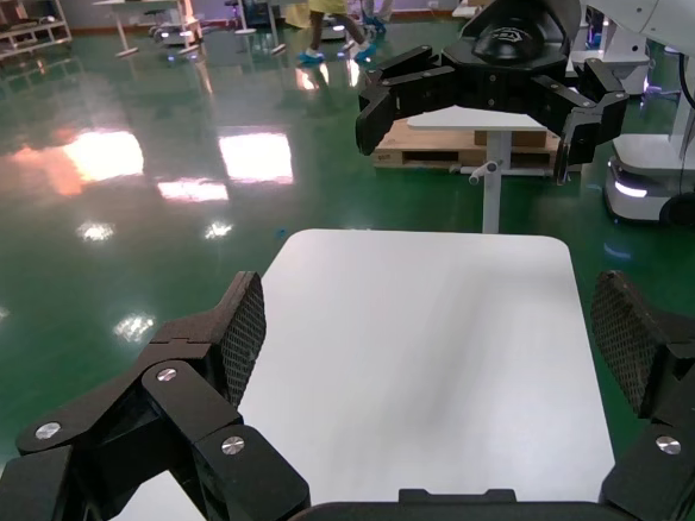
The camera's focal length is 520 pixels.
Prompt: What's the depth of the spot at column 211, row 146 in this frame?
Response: 405.0cm.

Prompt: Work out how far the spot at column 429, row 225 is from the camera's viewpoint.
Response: 298.2cm.

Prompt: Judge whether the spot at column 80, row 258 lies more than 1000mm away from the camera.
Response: Yes.

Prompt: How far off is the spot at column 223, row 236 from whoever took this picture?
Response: 299.7cm.

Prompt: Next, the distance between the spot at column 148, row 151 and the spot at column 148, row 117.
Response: 77.7cm.

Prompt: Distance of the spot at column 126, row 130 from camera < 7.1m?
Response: Yes.

